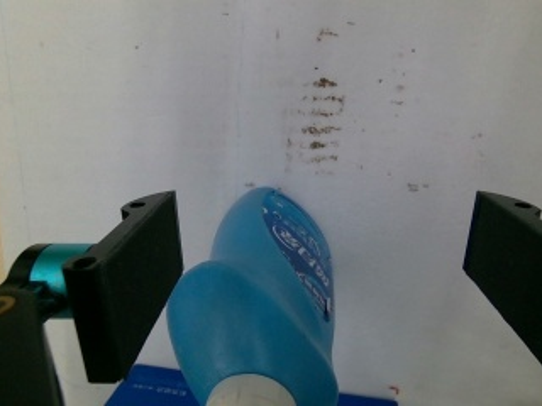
The estimated depth of the point at column 190, row 107 from the camera is 282 millimetres.
The point at column 395, row 315 is more remote from the camera than the point at column 287, row 229 by 81 millimetres.
From the lens, the point at column 129, row 266 is about 78 millimetres away.
